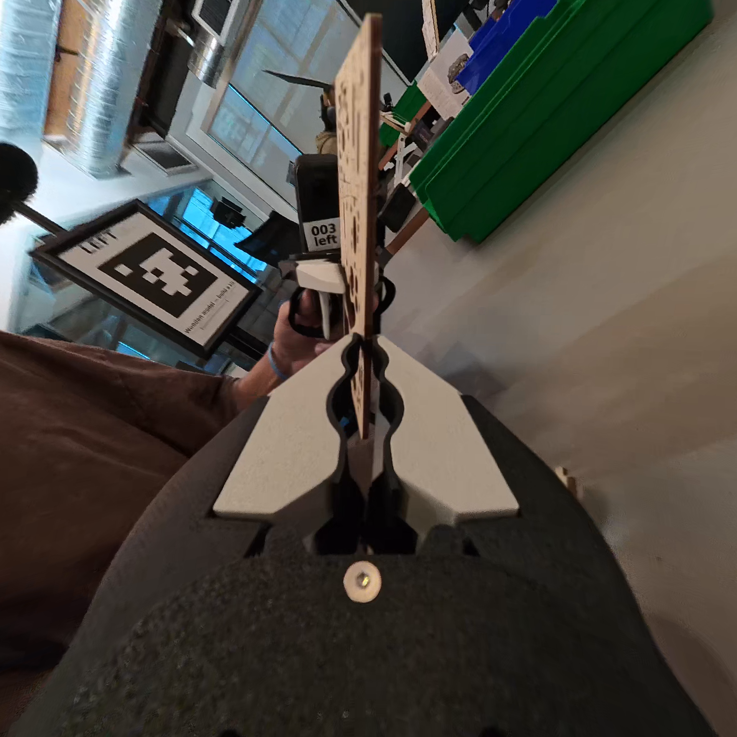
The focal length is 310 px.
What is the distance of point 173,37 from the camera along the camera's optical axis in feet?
11.285

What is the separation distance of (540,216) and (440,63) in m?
0.773

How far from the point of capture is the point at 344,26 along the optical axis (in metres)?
3.644

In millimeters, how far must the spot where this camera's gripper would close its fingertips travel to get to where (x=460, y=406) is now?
72

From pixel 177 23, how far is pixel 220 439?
16.871 ft

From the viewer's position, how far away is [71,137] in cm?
273.7

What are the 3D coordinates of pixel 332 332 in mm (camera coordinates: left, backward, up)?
(30, -258, 30)

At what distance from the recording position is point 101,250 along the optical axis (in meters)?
0.567

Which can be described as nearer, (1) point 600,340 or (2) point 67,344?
(1) point 600,340

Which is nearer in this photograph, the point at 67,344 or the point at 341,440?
the point at 341,440

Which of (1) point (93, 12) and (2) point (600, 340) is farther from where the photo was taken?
(1) point (93, 12)

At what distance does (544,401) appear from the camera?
7.83 inches

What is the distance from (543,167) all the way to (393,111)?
5.216ft

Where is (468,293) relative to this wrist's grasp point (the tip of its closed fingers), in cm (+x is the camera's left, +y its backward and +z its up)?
(-11.5, -19.9, 7.0)

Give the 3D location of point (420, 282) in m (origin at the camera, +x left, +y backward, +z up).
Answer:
(-0.083, -0.493, 0.137)

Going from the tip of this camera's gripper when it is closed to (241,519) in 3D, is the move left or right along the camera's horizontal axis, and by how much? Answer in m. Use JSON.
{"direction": "left", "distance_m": 0.025}

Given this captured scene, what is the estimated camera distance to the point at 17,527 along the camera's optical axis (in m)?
0.235

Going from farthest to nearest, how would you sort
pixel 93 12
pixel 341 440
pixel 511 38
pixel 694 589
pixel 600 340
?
pixel 93 12 > pixel 511 38 > pixel 600 340 > pixel 694 589 > pixel 341 440

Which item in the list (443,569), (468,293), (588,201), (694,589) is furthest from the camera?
(468,293)

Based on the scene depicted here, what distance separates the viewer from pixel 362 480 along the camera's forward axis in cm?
30.4

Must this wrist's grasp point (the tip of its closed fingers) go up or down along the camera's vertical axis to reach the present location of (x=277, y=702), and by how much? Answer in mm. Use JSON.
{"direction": "down", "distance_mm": 57}

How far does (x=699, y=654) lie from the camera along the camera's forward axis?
0.101 meters

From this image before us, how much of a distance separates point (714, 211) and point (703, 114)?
117 mm

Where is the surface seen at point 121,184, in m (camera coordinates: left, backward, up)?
(2.501, -3.136, 1.867)

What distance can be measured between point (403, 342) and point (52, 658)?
1.326 ft

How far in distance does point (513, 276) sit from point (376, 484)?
0.780ft

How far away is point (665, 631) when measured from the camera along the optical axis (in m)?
0.109
